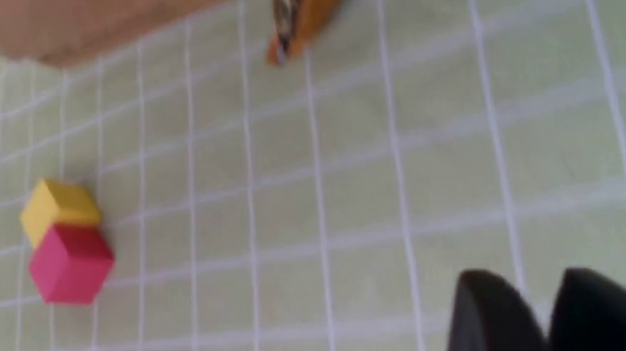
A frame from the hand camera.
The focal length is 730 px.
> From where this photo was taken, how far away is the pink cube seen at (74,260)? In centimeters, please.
45.9 centimeters.
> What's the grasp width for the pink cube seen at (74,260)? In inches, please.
2.1 inches.
